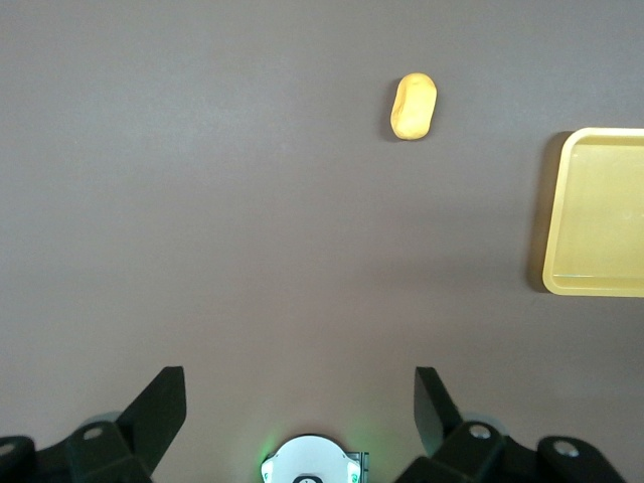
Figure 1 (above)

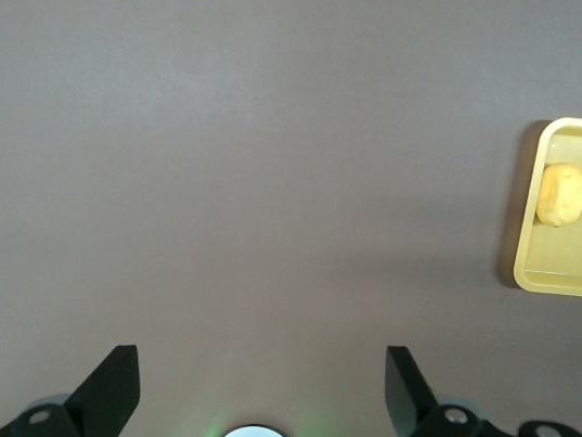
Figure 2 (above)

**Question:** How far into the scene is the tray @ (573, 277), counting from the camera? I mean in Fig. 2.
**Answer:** 64.5 centimeters

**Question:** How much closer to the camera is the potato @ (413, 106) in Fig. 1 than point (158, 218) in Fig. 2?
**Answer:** 11.7 centimeters

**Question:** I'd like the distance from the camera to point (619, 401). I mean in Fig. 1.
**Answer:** 66.9 centimeters

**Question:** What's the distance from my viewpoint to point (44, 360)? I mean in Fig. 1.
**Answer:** 69.9 centimeters

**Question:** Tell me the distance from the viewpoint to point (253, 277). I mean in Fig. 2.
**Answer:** 66.8 centimeters

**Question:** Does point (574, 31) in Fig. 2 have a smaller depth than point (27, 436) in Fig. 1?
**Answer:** Yes

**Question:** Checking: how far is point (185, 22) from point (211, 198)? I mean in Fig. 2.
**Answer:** 26.0 centimeters

